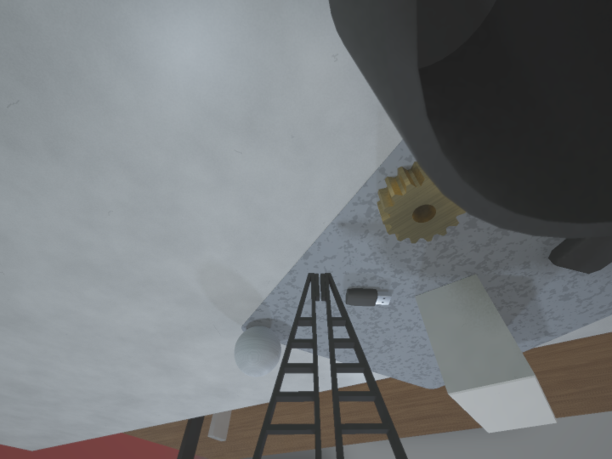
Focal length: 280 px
Input: which one is more distant the ball at pixel (257, 351) or the surface at (235, 99)
Output: The ball at pixel (257, 351), I'd say.
Input: what is distance between the surface at (17, 27) and the plug at pixel (583, 254)
Output: About 0.333 m, straight-line.
Input: Say how far the box at pixel (482, 358) is from the ball at pixel (257, 351).
Output: Best guess: 0.166 m.
Input: The USB stick at pixel (366, 297) is how far from the camera?
Output: 0.223 m from the camera.
Input: Checking: how far is the gear at pixel (413, 195) from my camera right now?
Output: Approximately 0.148 m.
Input: How far from the surface at (503, 308) is the gear at pixel (413, 195)?
Output: About 0.176 m, straight-line.
